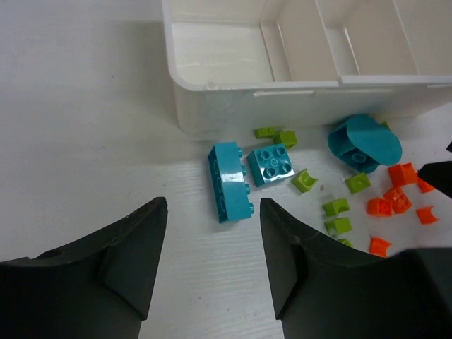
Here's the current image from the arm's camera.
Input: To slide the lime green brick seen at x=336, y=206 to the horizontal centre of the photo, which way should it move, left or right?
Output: Left.
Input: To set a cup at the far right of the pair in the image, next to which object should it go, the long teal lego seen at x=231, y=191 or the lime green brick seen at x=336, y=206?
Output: The lime green brick.
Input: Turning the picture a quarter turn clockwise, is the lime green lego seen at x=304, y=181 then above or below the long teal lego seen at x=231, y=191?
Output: Below.
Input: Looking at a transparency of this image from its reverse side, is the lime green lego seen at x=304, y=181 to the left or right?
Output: Left.
